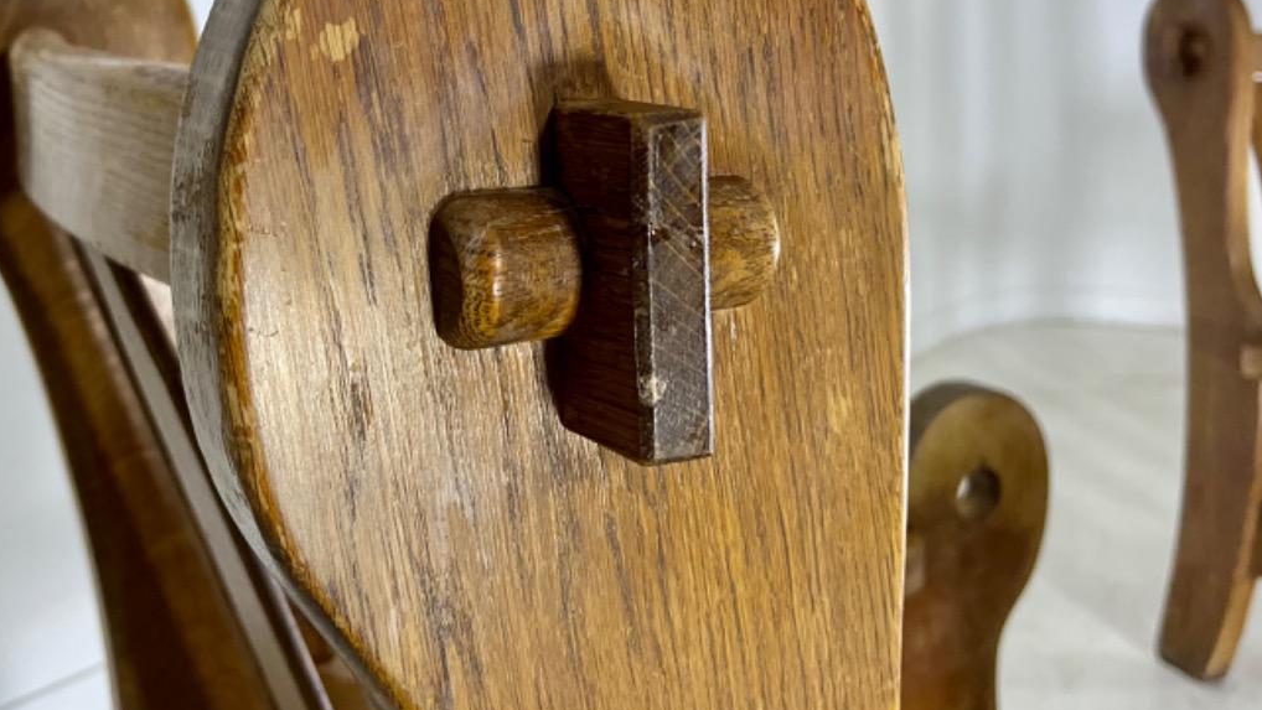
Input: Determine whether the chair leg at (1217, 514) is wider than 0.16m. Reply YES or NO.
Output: NO
